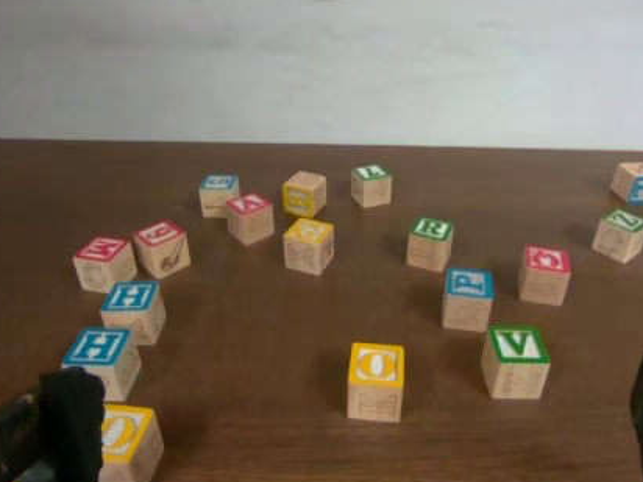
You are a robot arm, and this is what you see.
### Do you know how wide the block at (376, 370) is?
I'd put it at 3.0 cm.

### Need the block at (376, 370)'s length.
close to 4.2 cm

